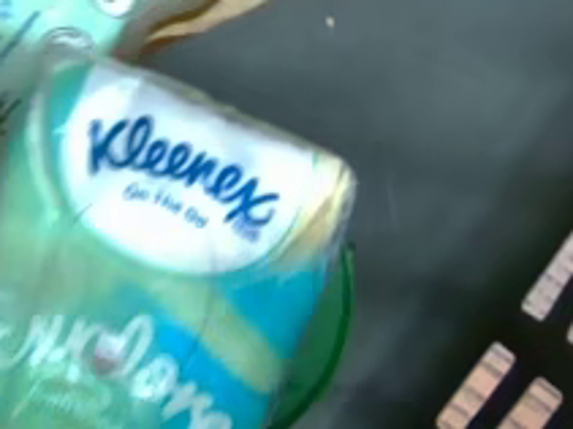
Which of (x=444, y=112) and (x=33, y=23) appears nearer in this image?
(x=33, y=23)

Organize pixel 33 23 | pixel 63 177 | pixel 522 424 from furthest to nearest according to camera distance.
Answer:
pixel 522 424 → pixel 33 23 → pixel 63 177

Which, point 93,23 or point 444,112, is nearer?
point 93,23

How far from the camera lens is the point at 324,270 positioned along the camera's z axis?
0.14 metres

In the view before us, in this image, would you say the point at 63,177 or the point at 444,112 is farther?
the point at 444,112

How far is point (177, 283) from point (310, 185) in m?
0.02

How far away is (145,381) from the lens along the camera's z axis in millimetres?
129

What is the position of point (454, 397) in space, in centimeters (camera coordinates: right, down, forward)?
(4.1, 4.6, 23.4)

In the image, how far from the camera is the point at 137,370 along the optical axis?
5.08 inches

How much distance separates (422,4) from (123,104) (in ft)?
0.43

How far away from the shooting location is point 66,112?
0.13 meters

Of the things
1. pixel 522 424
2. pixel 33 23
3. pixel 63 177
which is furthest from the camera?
pixel 522 424

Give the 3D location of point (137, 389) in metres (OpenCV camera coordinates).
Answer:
(-0.022, 0.026, 0.129)

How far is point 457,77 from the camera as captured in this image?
0.794 feet

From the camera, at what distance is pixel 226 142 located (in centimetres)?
13.0

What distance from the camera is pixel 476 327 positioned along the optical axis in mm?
243

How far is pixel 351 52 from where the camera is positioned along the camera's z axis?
0.24 metres

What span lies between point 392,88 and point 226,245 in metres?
0.12

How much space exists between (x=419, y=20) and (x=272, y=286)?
12.9 cm

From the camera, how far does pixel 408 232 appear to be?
0.25 metres

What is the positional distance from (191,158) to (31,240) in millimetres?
27

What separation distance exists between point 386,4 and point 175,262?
0.13m

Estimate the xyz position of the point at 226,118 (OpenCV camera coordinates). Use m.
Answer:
(-0.009, -0.014, 0.133)
